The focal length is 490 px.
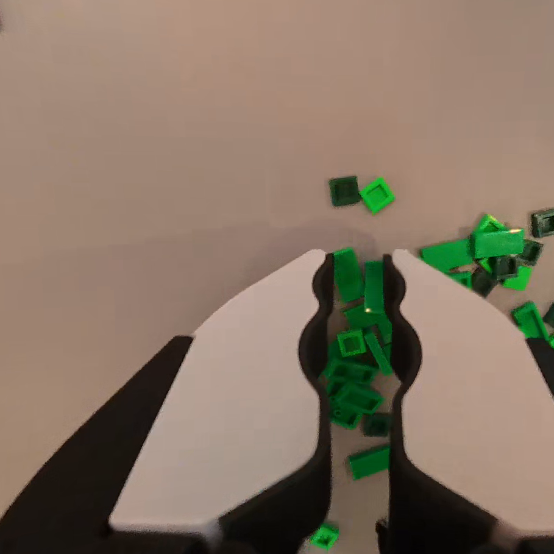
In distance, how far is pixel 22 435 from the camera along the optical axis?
0.165 metres

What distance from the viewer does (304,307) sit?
0.339 feet

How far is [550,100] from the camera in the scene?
0.448 feet

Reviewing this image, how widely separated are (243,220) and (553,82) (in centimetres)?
10.0

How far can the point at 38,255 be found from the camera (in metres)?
0.150

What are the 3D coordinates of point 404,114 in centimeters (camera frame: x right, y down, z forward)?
(3.8, -4.7, 13.8)

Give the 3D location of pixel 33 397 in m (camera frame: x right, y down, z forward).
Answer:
(-0.070, 0.036, 0.162)

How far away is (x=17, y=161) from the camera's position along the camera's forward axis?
0.143 m

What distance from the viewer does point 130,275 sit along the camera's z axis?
5.97 inches

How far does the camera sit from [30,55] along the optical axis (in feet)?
0.446

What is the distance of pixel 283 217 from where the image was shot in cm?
14.7

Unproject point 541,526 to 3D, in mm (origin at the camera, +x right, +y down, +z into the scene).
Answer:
(34, 32, 57)

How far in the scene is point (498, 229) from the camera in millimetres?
145
